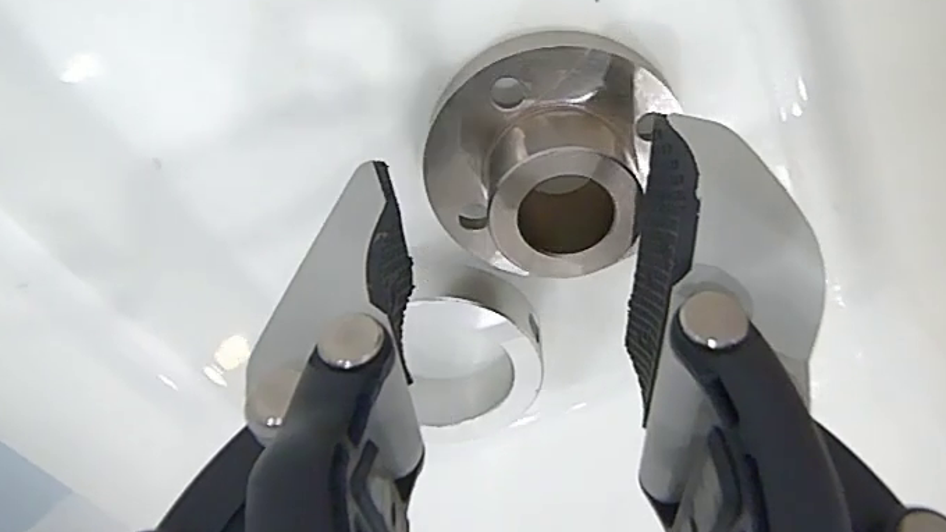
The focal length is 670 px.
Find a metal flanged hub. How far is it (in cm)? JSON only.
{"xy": [534, 163], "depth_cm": 12.3}
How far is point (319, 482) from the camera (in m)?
0.069
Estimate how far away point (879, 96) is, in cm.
14.4
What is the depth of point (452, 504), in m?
0.212
